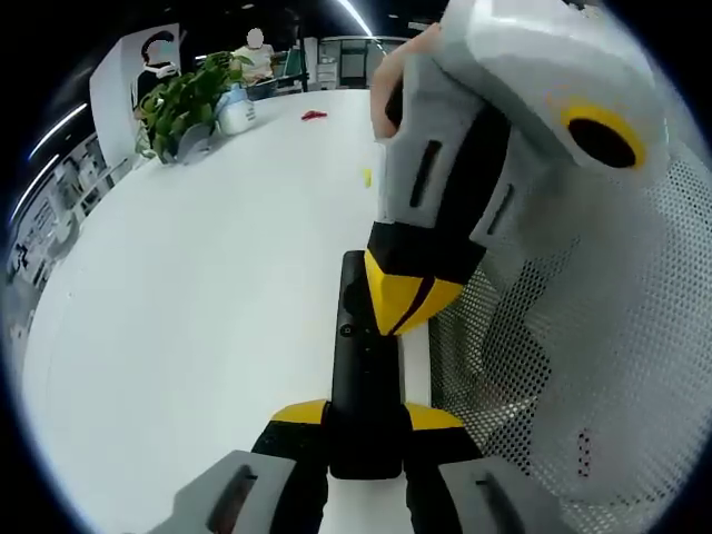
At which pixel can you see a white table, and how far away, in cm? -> (200, 312), 16 cm
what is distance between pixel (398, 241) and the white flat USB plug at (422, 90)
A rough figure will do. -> I can't spot any white flat USB plug.
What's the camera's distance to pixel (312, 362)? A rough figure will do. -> Around 14 cm
